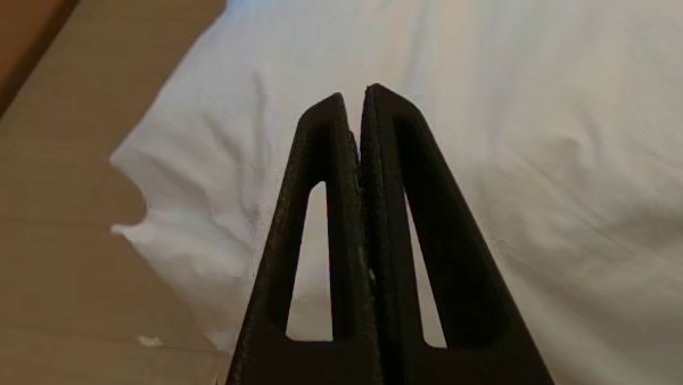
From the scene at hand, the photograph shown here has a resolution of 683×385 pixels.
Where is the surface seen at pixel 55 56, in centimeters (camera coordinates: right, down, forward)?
(-58.6, -27.9, 146.9)

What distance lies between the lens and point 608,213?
17.53 inches

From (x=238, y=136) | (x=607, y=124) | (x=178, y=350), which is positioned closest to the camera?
(x=607, y=124)

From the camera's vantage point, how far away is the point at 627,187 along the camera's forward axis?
42.5 cm

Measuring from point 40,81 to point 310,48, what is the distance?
43.23 inches

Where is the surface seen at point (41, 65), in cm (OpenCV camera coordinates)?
(-60.8, -25.8, 145.4)

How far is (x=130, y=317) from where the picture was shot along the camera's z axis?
107.4cm

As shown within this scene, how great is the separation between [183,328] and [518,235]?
69.7 cm

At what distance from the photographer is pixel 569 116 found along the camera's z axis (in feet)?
1.411

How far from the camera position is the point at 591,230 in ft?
1.509

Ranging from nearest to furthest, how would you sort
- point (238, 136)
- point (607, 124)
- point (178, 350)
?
point (607, 124), point (238, 136), point (178, 350)

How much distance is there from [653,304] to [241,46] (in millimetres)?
320

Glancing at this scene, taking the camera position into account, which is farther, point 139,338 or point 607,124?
point 139,338

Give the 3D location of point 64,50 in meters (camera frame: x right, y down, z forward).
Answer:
(-0.570, -0.292, 1.478)

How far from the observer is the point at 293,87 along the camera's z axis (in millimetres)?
505

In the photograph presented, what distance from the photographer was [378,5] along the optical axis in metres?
0.497

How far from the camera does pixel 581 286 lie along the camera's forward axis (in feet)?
1.587

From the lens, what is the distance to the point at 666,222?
42.3 centimetres

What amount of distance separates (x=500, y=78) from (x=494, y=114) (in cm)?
2.2

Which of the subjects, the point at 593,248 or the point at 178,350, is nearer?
the point at 593,248

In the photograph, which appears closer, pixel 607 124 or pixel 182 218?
pixel 607 124

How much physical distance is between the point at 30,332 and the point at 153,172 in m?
0.607

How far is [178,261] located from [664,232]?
0.335 m
